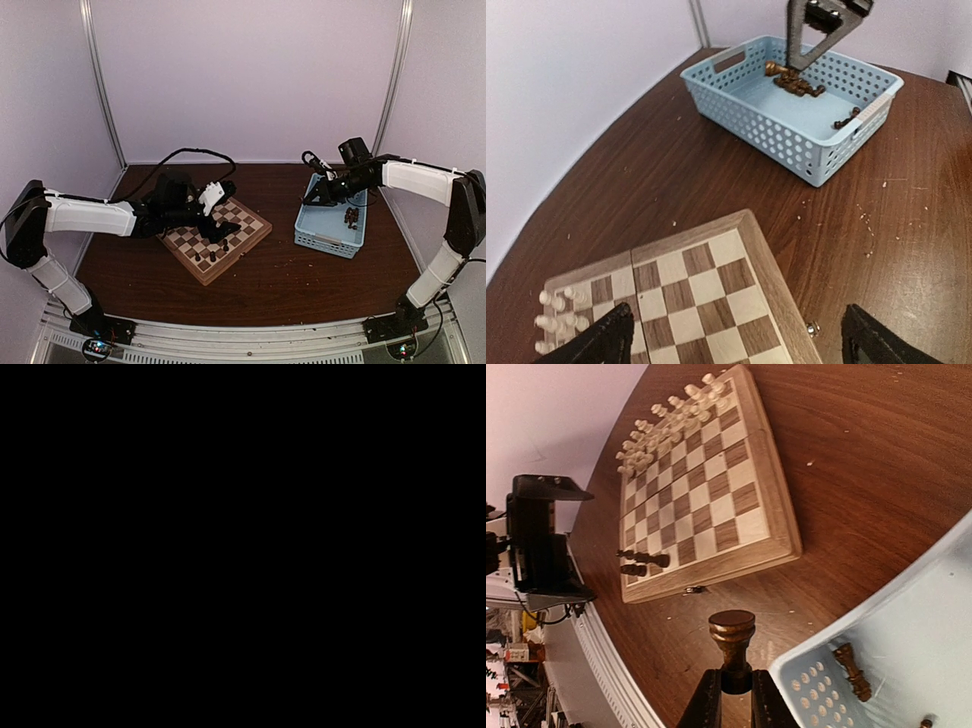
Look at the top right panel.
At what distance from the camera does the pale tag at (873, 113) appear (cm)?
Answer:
25.4
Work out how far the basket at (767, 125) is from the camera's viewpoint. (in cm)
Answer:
29.4
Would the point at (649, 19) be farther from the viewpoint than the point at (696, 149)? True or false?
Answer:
true
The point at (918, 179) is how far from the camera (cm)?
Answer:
28.5
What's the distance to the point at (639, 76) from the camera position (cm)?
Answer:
55.8
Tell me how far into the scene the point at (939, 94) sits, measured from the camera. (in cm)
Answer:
39.2
